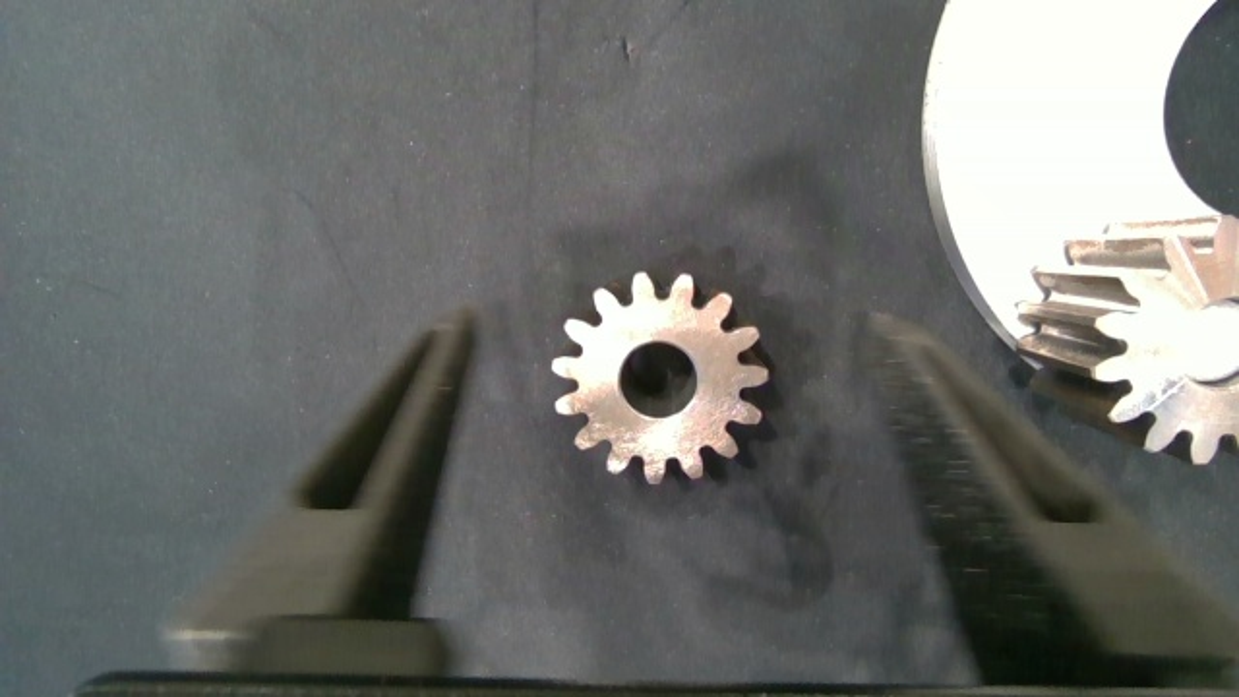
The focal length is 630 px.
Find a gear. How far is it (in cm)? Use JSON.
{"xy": [661, 330], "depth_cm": 12.5}
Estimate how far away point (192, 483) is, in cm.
16.0
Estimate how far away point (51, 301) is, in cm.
15.4
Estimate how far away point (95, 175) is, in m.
0.148
